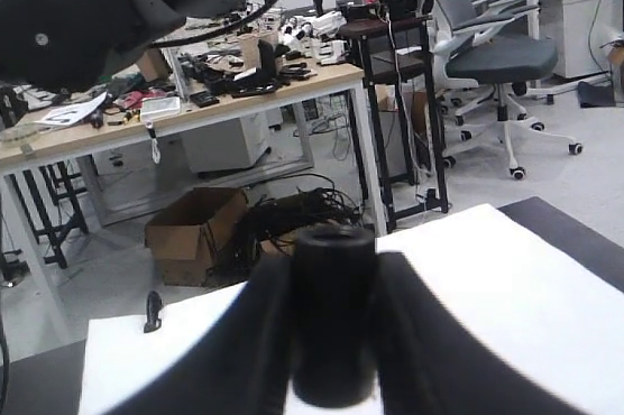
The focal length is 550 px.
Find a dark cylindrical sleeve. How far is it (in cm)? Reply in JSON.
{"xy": [332, 346], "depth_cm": 10.6}
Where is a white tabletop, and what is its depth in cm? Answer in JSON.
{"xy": [556, 288], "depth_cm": 64.0}
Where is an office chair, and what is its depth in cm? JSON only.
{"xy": [502, 65], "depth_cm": 252.7}
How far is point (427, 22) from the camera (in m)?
2.186
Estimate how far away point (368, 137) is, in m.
2.003
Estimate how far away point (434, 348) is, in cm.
8.0
